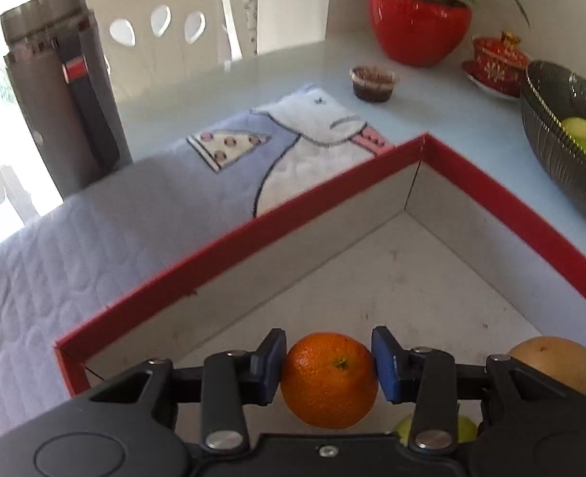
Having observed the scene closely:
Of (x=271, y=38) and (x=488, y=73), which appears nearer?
(x=488, y=73)

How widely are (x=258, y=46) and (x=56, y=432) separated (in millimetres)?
836

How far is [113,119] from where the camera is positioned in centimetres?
24.8

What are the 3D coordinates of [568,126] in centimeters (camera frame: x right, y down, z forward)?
(30.8, -13.3, 30.3)

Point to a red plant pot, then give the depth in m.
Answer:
[420, 25], 0.403 m

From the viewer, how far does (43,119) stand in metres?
0.206

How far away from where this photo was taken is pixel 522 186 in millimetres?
306

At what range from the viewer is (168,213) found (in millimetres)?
231

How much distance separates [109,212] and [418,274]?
0.698 ft

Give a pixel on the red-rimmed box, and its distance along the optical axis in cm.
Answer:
(241, 238), 15.2 cm

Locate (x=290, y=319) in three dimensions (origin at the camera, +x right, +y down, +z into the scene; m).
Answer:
(-0.002, 0.044, 0.191)

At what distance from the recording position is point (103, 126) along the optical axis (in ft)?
0.778

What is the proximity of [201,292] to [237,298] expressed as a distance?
0.090 feet

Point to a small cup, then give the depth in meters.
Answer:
(373, 82), 0.377 meters

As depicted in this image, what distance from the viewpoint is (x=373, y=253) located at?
0.219 m

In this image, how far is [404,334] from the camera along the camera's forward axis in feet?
0.605

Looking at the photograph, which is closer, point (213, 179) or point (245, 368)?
point (245, 368)

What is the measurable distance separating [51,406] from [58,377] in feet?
0.059

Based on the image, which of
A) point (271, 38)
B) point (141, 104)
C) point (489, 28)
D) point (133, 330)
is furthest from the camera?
point (271, 38)

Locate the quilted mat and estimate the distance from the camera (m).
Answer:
(87, 241), 0.216 m

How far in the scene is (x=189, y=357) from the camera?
0.174 meters

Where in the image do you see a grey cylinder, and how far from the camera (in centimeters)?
(59, 97), 19.8 centimeters
